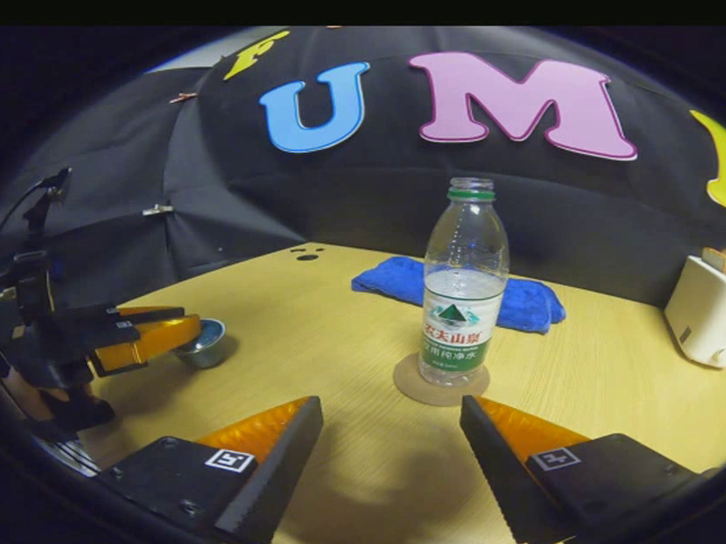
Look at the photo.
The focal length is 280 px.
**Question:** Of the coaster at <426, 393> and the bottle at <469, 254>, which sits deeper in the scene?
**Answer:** the coaster

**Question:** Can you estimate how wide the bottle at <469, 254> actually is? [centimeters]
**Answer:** 6.1 centimeters

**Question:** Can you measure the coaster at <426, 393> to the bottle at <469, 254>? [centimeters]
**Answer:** 15.2 centimeters

